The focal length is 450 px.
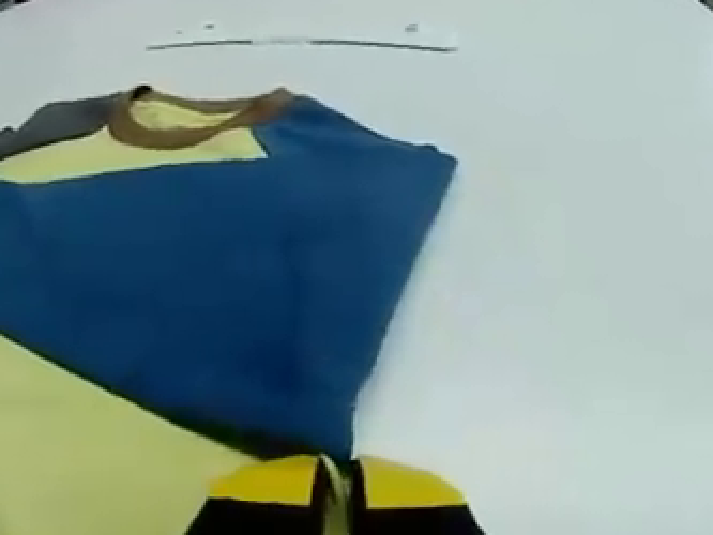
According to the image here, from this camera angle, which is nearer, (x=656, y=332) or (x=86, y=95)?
(x=656, y=332)

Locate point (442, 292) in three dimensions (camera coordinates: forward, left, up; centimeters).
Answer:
(16.8, -3.2, -0.9)

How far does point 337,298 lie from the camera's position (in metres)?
0.156

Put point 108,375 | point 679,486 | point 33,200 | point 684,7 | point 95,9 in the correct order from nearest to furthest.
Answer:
point 679,486 < point 108,375 < point 33,200 < point 684,7 < point 95,9

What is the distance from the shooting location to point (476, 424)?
0.437 ft

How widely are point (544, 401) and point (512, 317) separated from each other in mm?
35

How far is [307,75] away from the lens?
0.294 m

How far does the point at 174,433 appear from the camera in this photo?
12.9cm

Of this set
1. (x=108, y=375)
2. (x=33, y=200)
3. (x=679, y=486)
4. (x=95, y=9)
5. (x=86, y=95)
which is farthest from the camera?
(x=95, y=9)

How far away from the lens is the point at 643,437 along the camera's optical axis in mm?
122

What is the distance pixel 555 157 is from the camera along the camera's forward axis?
22.1 centimetres

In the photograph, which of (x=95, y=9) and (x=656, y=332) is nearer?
(x=656, y=332)

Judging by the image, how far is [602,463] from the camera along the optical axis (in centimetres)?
11.9

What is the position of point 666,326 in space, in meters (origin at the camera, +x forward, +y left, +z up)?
(0.149, -0.124, -0.025)

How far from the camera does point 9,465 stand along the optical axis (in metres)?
0.117

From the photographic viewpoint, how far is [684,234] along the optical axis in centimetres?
17.9

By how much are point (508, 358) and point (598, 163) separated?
0.136 m

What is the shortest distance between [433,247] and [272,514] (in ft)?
0.419

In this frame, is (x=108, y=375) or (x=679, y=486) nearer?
(x=679, y=486)

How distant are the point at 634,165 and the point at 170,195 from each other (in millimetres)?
247

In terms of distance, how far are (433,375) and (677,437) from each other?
0.305ft

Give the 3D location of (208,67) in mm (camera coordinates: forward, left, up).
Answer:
(321, 116, 159)

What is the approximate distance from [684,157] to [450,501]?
254 millimetres
